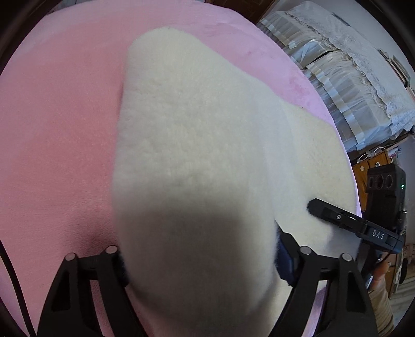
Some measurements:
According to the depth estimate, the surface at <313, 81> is 76.9 cm from the camera.
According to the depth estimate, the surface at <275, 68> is 36.4 cm from the camera.
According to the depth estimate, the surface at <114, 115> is 14.4 cm from the camera.
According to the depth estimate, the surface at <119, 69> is 16.8 cm from the camera.
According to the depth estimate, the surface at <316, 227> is 15.1 cm from the camera.
